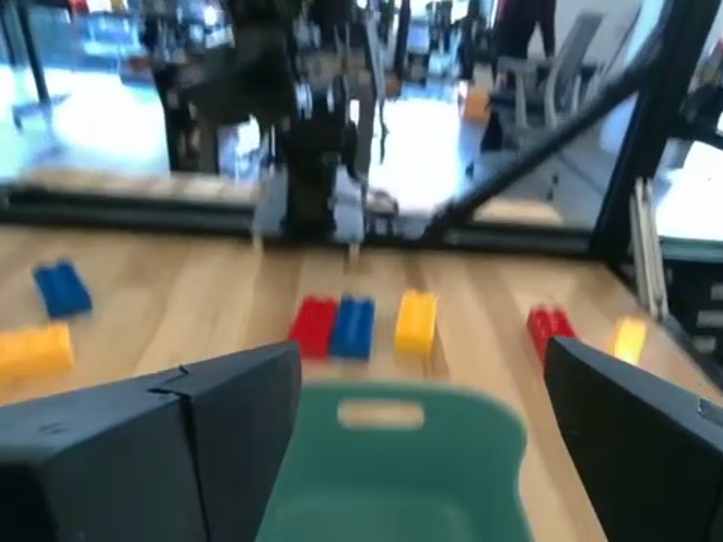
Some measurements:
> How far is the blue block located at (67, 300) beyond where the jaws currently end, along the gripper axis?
To be level with the blue block located at (67, 300), the gripper must still advance 27.8 cm.
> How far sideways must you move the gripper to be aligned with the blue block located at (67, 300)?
To line the gripper up with the blue block located at (67, 300), it needs to move 27.3 cm to the left.
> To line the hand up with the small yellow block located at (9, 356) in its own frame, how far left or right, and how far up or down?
To line the gripper up with the small yellow block located at (9, 356) in its own frame, it should move 26.8 cm to the left and 11.2 cm down.
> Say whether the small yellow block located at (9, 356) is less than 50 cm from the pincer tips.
yep
